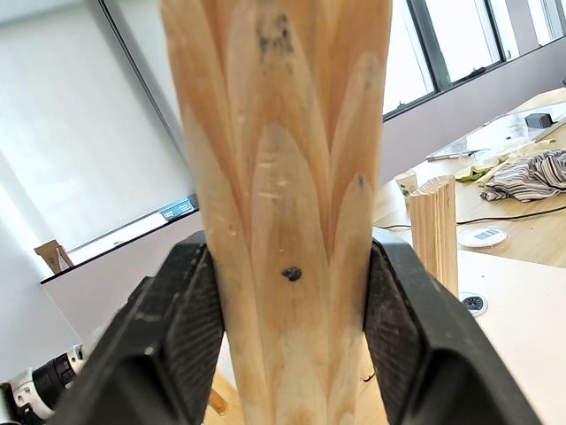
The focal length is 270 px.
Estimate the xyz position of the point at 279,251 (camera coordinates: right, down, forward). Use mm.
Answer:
(-3, 8, 67)

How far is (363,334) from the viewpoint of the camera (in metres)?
0.08

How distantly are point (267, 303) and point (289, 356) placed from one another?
2.0 cm

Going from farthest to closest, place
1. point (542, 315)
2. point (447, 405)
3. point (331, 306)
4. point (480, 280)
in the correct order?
point (480, 280) → point (542, 315) → point (331, 306) → point (447, 405)

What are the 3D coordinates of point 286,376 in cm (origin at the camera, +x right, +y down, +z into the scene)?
(-0.1, 4.9, 8.3)

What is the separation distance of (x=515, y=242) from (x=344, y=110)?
0.62m

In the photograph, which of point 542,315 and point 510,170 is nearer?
point 542,315

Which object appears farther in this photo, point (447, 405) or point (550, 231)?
point (550, 231)

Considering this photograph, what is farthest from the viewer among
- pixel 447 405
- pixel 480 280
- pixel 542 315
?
pixel 480 280

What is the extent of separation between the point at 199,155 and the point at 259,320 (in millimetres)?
47

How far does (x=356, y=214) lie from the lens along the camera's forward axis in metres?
0.07

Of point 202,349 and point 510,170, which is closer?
point 202,349

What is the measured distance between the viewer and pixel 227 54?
57mm

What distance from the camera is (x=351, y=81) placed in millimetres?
60

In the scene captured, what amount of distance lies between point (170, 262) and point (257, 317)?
2.8 centimetres

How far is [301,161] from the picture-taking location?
6.1 cm

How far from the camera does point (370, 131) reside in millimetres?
63

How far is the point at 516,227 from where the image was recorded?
554mm

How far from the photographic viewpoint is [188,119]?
61 millimetres

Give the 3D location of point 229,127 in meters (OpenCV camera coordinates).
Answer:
(-0.014, -0.020, 0.060)

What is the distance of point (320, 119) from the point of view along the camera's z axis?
6.0 centimetres
